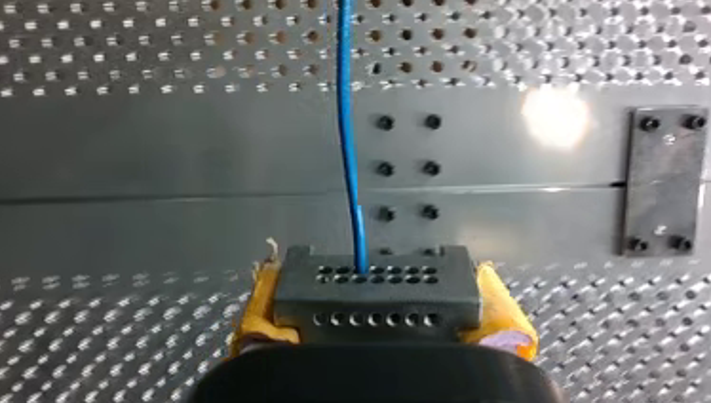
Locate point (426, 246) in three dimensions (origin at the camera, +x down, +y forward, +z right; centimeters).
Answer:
(3.1, 38.9, 4.9)

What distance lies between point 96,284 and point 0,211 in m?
0.08

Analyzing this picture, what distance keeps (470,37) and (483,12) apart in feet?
0.06

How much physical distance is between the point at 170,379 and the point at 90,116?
186 mm

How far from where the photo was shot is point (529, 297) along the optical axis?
1.302 feet

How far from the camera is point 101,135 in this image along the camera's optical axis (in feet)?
1.22

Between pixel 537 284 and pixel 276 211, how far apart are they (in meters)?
0.19

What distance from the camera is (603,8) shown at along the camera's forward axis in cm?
35.9

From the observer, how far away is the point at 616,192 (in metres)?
0.38

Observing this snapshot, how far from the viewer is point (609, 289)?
1.301 feet

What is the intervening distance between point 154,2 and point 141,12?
0.01 metres

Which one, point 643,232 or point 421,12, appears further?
point 643,232

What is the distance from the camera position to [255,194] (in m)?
0.38

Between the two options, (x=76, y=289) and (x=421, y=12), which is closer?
(x=421, y=12)

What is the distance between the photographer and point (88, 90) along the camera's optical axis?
36.6cm

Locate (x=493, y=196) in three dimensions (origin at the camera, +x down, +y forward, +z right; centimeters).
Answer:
(-0.3, 38.2, 9.3)

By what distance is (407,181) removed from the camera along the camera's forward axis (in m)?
0.38

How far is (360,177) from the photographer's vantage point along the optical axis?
0.38 m

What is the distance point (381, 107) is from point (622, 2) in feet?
0.54

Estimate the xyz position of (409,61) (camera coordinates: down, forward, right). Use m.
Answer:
(-0.089, 0.364, 0.035)
